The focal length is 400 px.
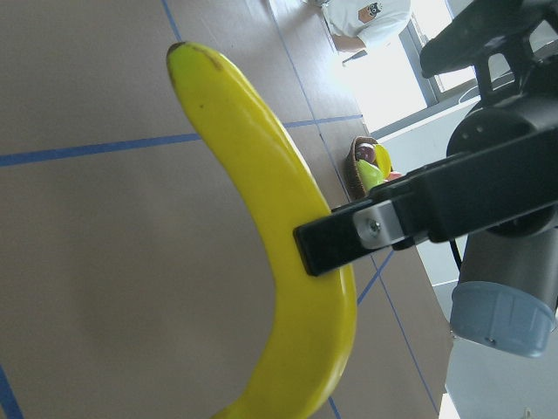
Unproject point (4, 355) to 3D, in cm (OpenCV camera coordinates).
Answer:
(-21.3, 11.2, 31.2)

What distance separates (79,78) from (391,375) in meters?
0.805

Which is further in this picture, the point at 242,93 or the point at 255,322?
the point at 255,322

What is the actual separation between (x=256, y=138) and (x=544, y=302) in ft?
0.930

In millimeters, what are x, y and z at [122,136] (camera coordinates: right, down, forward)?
(-184, -88, 476)

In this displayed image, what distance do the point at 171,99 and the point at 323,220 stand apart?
0.471 meters

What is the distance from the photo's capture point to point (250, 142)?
0.184 m

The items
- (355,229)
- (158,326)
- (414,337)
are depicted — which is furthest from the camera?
(414,337)

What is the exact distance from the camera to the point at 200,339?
475mm

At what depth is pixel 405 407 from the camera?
886mm

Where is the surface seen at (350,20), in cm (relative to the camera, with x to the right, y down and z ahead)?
(38.0, -100.7, 213.8)

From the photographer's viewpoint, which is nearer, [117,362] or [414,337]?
[117,362]

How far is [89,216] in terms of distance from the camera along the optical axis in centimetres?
40.9

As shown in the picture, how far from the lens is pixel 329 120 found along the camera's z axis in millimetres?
1052

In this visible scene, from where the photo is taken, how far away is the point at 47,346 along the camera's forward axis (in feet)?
1.112

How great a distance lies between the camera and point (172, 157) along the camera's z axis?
1.752ft

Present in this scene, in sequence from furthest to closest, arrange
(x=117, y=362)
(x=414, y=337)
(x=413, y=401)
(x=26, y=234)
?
(x=414, y=337)
(x=413, y=401)
(x=117, y=362)
(x=26, y=234)

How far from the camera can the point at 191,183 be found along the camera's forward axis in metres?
0.548

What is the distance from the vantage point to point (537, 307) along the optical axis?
0.322m

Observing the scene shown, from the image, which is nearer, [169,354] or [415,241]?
[415,241]

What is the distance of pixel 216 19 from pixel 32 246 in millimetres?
553

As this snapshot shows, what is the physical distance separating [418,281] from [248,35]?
34.02 inches

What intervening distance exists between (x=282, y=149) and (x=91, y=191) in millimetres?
308
